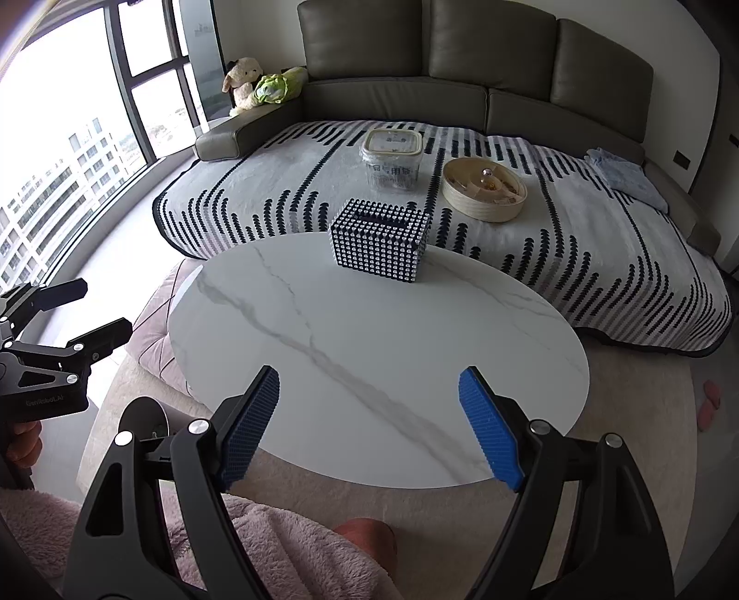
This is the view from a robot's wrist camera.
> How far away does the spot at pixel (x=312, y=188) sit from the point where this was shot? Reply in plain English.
The spot at pixel (x=312, y=188) is at a depth of 79.4 centimetres.
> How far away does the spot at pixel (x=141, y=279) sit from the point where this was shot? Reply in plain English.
The spot at pixel (x=141, y=279) is at a depth of 128.0 centimetres.
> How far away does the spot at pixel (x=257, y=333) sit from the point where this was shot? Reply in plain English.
The spot at pixel (x=257, y=333) is at a depth of 53.9 centimetres.
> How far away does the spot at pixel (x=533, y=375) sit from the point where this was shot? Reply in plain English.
The spot at pixel (x=533, y=375) is at a depth of 45.0 centimetres.
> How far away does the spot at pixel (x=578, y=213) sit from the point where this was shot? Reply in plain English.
The spot at pixel (x=578, y=213) is at a depth of 67.8 centimetres.
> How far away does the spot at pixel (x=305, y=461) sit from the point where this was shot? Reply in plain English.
The spot at pixel (x=305, y=461) is at a depth of 38.7 centimetres.
